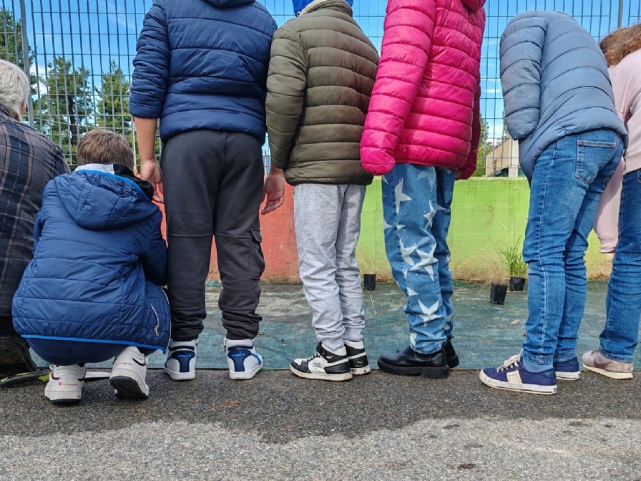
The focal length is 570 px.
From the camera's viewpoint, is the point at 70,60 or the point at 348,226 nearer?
the point at 348,226

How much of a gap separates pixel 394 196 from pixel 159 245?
1068mm

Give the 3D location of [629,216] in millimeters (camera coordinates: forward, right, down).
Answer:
(2462, 1376, -107)

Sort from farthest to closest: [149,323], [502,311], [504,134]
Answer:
[504,134] → [502,311] → [149,323]

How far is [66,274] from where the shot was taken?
226 cm

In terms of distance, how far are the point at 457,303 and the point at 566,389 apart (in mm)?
2070

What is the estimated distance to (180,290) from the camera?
269 cm

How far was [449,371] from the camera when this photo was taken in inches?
107

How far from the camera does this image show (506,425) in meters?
2.03

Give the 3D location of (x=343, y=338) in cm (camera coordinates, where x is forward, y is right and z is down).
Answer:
(271, 11, 46)

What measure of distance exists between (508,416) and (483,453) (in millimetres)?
380

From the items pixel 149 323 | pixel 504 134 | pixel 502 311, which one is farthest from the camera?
pixel 504 134

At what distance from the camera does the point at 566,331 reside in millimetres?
2508

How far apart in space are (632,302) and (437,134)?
1.17m

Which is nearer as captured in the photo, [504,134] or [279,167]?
[279,167]

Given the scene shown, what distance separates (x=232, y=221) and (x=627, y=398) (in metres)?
1.90

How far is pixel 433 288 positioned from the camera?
8.33 feet

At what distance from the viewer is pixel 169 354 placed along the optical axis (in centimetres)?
271

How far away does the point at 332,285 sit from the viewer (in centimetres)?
264

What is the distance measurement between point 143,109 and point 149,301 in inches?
34.4

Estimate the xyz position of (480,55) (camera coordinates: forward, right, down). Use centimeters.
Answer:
(264, 75, -87)

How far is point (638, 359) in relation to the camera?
9.57 ft

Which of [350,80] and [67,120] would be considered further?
[67,120]
